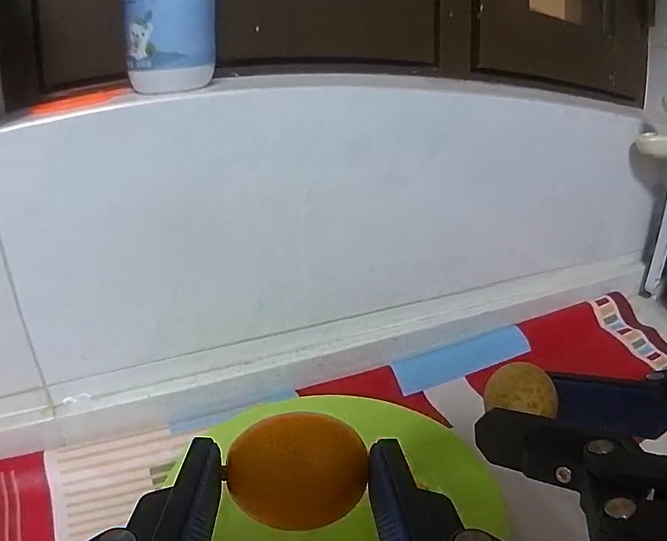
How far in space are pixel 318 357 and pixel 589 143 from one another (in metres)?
0.36

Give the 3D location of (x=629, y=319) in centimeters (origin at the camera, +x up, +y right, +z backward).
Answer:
(-4.9, 36.9, -51.9)

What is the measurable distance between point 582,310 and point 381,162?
0.32 meters

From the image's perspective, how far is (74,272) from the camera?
282 mm

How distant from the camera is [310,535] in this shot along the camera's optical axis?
26.4 centimetres

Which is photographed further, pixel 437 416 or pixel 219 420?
pixel 437 416

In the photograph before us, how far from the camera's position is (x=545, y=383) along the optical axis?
0.15 meters

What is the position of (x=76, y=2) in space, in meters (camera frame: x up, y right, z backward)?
(0.197, -0.174, -0.270)

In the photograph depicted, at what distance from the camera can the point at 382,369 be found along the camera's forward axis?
1.335 feet

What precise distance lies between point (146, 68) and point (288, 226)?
147 millimetres

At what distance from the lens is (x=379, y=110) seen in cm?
33.7

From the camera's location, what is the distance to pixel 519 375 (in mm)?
152

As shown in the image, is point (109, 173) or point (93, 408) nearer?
point (109, 173)

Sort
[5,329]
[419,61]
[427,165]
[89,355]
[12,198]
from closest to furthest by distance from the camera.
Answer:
[12,198], [5,329], [89,355], [427,165], [419,61]

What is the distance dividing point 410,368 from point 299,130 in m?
0.22

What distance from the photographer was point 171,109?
27.4cm

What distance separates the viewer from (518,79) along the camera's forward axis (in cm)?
46.4
